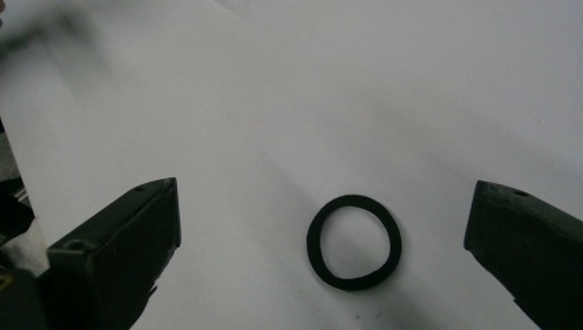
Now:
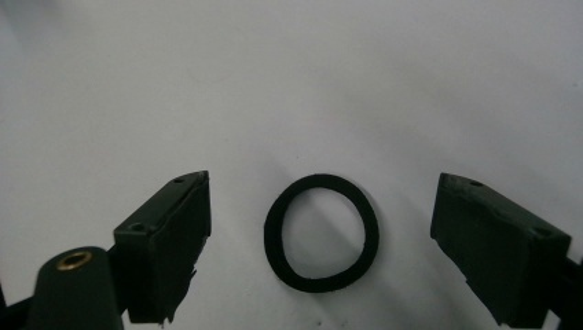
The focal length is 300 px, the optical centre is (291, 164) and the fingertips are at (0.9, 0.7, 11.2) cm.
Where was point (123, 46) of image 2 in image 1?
[166, 94]
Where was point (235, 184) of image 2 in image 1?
[277, 207]
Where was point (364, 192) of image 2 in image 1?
[386, 207]
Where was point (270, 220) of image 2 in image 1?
[311, 234]
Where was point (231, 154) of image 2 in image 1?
[271, 182]
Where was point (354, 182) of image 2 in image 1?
[377, 200]
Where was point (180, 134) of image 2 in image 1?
[224, 166]
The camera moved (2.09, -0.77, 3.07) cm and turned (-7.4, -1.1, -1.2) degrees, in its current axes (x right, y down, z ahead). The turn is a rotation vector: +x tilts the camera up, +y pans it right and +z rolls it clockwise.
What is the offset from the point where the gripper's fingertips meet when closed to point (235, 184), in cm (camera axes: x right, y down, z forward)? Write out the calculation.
Same point in image 1: (277, 207)
Lens distortion: small
With the camera's turn undone = (277, 207) rotated by (7.4, 1.1, 1.2) degrees = (282, 168)
Shift in x = 282 - 235 = 47 px
Pixels from centre = 282 - 291 = -9 px
Depth = (focal length * move right - pixels from centre * move ahead) / shift = (300 * 2.09 - (-9) * 3.07) / 47 = (627 - (-27.63)) / 47 = 654.63 / 47 = 13.9 cm
Right of the camera = (x - centre x) * depth / focal length = (235 - 291) * 13.9 / 300 = -2.6 cm
Down from the camera = (y - centre y) * depth / focal length = (184 - 164) * 13.9 / 300 = 0.9 cm
From the fingertips = (right, down, depth) - fingertips = (-2.6, 0.9, 13.9) - (0.9, 0.7, 11.2) = (-3.5, 0.2, 2.7) cm
Is that point where the fingertips would close? no
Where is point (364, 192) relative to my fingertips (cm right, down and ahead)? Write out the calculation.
Same point in image 1: (386, 207)
Lens distortion: small
With the camera's turn undone = (386, 207) rotated by (7.4, 1.1, 1.2) degrees = (391, 170)
Shift in x = 391 - 364 = 27 px
Pixels from centre = 391 - 291 = 100 px
Depth = (focal length * move right - pixels from centre * move ahead) / shift = (300 * 2.09 - 100 * 3.07) / 27 = (627 - 307) / 27 = 320 / 27 = 11.9 cm
Right of the camera = (x - centre x) * depth / focal length = (364 - 291) * 11.9 / 300 = 2.9 cm
Down from the camera = (y - centre y) * depth / focal length = (192 - 164) * 11.9 / 300 = 1.1 cm
From the fingertips = (right, down, depth) - fingertips = (2.9, 1.1, 11.9) - (0.9, 0.7, 11.2) = (2.0, 0.4, 0.7) cm
Is that point where the fingertips would close? maybe
